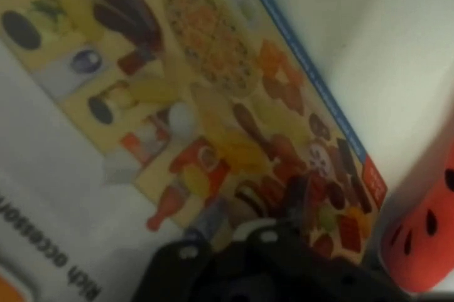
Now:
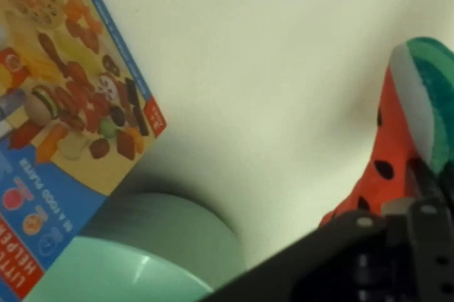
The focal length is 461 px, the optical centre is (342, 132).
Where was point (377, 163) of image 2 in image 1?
moved
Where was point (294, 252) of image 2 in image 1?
on the gripper
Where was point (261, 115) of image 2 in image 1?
out of view
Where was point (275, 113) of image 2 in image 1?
out of view
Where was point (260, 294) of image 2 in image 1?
on the gripper
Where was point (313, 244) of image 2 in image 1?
on the gripper
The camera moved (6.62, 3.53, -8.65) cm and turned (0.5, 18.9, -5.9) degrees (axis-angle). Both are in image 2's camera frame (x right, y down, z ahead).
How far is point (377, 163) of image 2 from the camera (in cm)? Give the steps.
In image 1: it moved, so can't triangulate
Depth by eye ≈ 17.7 cm
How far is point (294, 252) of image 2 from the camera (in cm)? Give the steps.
In image 1: it moves with the camera, so can't triangulate
Depth by eye ≈ 10.8 cm
